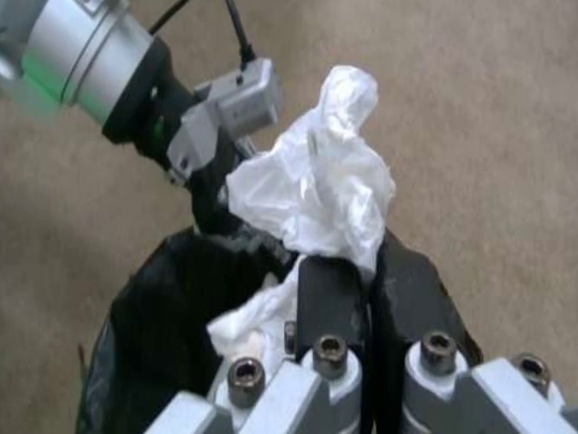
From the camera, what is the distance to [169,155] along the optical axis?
323 millimetres

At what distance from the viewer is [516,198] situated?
2.736 feet

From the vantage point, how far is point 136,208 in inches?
24.68

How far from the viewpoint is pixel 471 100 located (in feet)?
3.12

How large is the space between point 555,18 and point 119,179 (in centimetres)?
129.3

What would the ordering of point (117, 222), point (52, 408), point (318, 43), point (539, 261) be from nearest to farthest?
1. point (52, 408)
2. point (117, 222)
3. point (539, 261)
4. point (318, 43)

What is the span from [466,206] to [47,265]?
0.70 m

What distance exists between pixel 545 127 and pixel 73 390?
3.408ft

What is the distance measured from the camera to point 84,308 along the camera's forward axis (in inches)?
21.46

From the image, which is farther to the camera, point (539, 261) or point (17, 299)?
point (539, 261)

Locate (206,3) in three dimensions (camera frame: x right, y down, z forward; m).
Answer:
(-0.164, -0.320, 0.871)

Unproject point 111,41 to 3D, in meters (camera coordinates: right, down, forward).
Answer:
(-0.120, -0.089, 0.299)

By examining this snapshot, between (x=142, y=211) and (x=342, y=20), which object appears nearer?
(x=142, y=211)

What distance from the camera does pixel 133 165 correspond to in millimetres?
659

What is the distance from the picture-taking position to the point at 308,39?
35.57 inches

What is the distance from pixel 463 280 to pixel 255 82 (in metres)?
0.53

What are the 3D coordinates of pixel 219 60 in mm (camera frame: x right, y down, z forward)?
(-130, -220, 810)

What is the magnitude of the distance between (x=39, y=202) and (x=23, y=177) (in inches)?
1.57

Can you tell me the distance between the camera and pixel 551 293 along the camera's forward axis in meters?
0.73

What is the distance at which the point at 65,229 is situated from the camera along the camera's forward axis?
1.932ft

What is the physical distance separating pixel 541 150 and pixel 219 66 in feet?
2.38

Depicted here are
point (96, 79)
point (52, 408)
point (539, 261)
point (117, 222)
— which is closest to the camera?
point (96, 79)

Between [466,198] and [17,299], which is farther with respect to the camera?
[466,198]
